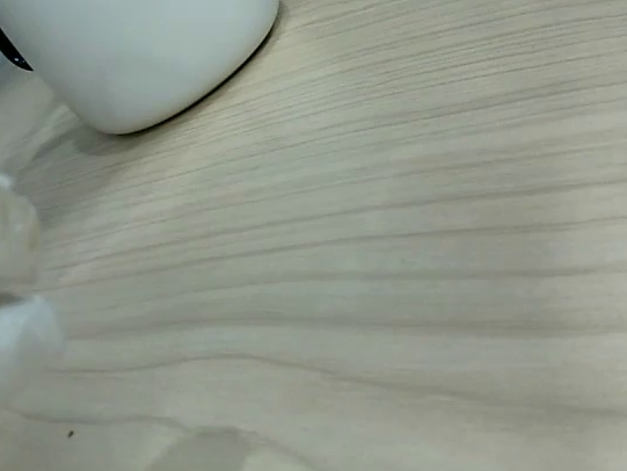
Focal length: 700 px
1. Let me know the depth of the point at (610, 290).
8.6 cm
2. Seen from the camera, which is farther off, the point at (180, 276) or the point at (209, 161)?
the point at (209, 161)
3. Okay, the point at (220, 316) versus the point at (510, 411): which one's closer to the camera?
the point at (510, 411)
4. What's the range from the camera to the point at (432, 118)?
13.3 cm
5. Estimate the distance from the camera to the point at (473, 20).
15.3 cm
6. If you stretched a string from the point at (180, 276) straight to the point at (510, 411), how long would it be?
8.0 cm
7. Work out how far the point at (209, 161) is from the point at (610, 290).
10.9 cm
